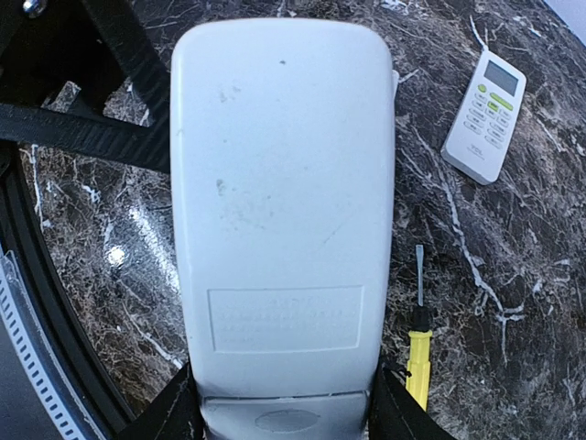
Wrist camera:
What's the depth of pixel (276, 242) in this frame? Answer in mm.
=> About 69mm
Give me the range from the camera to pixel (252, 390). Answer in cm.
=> About 7.7cm
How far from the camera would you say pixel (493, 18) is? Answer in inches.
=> About 10.2in
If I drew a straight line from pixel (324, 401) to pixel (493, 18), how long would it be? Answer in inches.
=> About 16.3in
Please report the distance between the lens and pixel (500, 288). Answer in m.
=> About 0.223m
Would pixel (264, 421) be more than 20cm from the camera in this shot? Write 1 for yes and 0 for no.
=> 0
